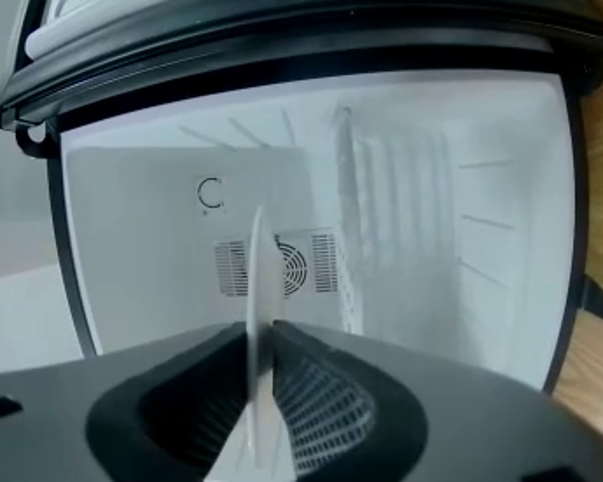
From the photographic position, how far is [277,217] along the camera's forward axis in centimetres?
37.0

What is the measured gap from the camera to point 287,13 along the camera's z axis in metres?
0.10

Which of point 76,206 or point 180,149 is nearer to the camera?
point 76,206

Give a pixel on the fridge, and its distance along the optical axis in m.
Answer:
[142, 192], 0.256 m

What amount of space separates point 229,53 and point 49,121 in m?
0.18

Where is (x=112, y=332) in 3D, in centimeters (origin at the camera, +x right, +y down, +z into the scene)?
(-17.6, 9.5, 21.3)

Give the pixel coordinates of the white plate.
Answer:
(259, 276)

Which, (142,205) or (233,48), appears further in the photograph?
(142,205)

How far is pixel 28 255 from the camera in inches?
29.65

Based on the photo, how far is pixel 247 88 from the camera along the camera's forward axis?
0.15 m

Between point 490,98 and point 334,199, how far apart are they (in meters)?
0.23

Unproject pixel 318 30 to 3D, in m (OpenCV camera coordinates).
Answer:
(0.012, -0.104, 0.108)

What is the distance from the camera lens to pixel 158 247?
29.0 centimetres

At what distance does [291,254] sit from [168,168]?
205 mm

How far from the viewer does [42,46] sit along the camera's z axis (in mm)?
93

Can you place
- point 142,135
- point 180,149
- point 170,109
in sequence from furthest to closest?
1. point 180,149
2. point 142,135
3. point 170,109

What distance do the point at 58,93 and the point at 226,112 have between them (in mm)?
116

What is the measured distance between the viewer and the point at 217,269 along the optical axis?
39.3 cm

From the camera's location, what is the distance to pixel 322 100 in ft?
0.55
